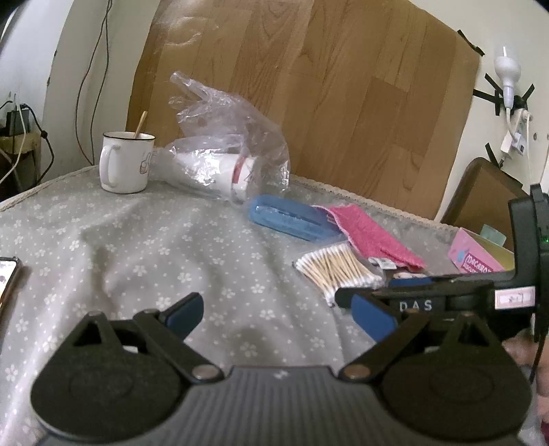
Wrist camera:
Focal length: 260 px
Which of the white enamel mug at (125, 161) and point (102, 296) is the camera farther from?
The white enamel mug at (125, 161)
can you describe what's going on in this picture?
a black two-fingered gripper reaches in over a bed or similar surface covered in a grey sheet. scattered across it are a white mug, a clear plastic bag, a blue case, a striped cloth and some pink items. a big curved wooden panel stands behind it all against a pale wall.
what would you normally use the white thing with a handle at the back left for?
drinking hot drinks
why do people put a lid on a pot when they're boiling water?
it traps the heat so the water boils faster.
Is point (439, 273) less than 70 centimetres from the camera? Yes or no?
Yes
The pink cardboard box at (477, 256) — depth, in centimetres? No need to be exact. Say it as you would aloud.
Thirty-seven centimetres
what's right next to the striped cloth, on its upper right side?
a pink piece of cloth
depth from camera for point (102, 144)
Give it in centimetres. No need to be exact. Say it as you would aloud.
Forty-seven centimetres
